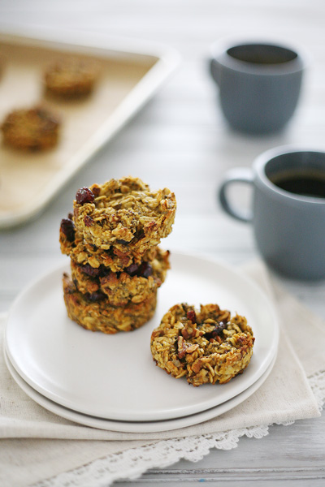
Which object lies further away from the lens, the white ceramic plate at column 129, row 355 or the gray ceramic mug at column 257, row 84?
=> That's the gray ceramic mug.
Give the 3D distance separating the oatmeal cookie at column 202, row 344 and the gray ceramic mug at column 257, row 84.
=> I'd say 37.8 cm.
how wide would u say the gray ceramic mug at column 257, row 84 is
=> 9.8 cm
What width must the gripper clear to close on the oatmeal cookie at column 202, row 344?
=> Approximately 6.4 cm.
